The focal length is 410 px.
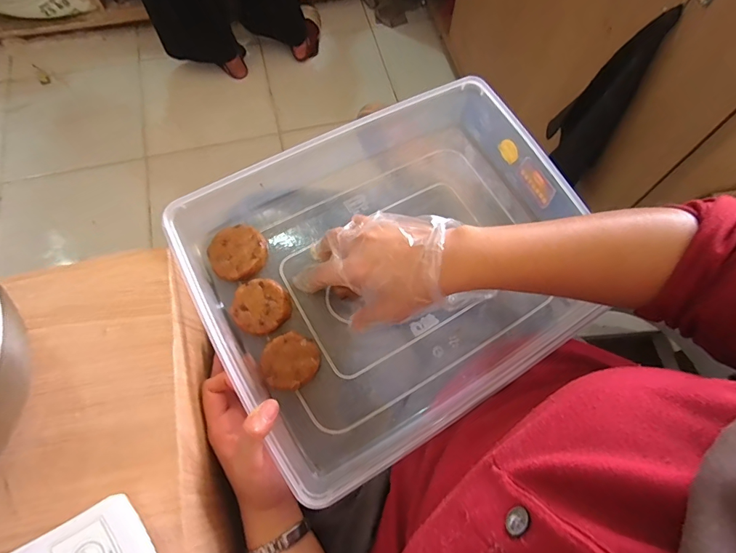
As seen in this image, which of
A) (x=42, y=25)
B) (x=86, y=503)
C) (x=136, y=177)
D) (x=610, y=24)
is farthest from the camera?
(x=42, y=25)

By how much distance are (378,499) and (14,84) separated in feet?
5.37

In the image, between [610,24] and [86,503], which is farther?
[610,24]

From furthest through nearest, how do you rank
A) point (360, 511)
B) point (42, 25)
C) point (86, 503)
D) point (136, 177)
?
point (42, 25) → point (136, 177) → point (360, 511) → point (86, 503)

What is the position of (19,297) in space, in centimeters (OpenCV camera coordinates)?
(-27.1, 1.7, 34.0)

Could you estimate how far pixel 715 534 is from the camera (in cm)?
14.0

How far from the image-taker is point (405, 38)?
146.7cm

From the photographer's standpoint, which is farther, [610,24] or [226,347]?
[610,24]

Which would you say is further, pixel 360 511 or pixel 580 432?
pixel 360 511

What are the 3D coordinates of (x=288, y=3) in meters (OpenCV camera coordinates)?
(-0.238, -0.831, 1.275)

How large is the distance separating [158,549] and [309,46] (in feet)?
4.82

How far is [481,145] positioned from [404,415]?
1.065 ft

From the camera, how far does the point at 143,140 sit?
4.172 ft

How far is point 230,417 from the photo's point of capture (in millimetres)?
352

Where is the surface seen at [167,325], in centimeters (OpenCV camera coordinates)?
(-15.6, 3.9, 33.4)

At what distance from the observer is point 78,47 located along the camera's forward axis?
1.38 m

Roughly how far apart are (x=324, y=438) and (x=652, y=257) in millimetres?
312

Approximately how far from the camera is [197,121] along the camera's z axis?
131.2 centimetres

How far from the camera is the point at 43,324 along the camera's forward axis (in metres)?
0.33

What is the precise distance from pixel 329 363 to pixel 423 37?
143.9 centimetres

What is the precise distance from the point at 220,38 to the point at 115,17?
0.41 meters

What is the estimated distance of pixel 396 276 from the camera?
12.73 inches

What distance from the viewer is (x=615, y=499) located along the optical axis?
0.18 m
